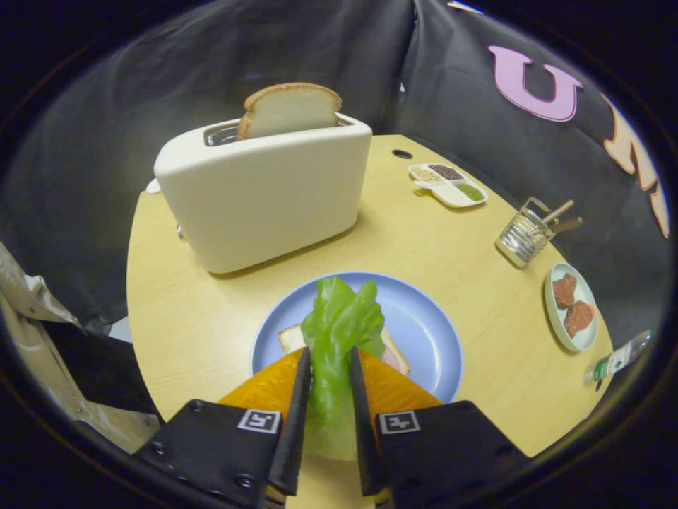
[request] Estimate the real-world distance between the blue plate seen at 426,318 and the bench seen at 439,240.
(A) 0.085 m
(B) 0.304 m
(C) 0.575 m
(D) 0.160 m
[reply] (D) 0.160 m
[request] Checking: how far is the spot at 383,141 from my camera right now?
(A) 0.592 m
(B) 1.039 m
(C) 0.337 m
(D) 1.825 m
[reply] (A) 0.592 m
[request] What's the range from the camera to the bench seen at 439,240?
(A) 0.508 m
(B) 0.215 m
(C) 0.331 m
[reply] (C) 0.331 m
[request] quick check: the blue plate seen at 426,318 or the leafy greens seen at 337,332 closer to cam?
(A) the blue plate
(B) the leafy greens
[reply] (B) the leafy greens
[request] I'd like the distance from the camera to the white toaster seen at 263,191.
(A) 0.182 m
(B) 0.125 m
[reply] (A) 0.182 m
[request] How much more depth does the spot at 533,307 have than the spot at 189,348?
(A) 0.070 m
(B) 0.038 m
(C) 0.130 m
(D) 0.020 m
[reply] (A) 0.070 m
